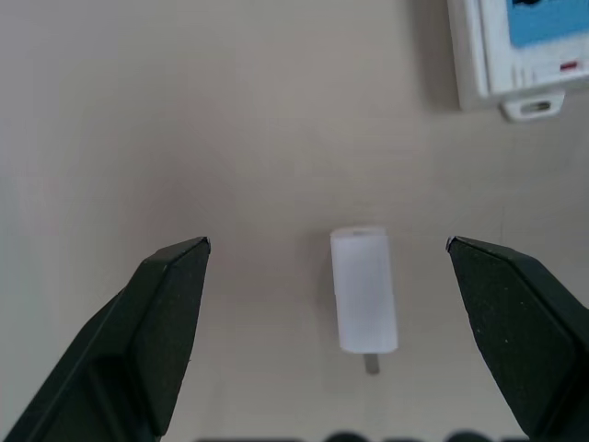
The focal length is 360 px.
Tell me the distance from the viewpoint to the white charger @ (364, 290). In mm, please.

145

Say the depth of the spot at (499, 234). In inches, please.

5.9

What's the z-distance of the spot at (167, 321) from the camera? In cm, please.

7.0

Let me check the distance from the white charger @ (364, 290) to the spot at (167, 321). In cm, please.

9.1

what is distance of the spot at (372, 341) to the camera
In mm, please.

143

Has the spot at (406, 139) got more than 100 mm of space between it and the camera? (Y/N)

Y

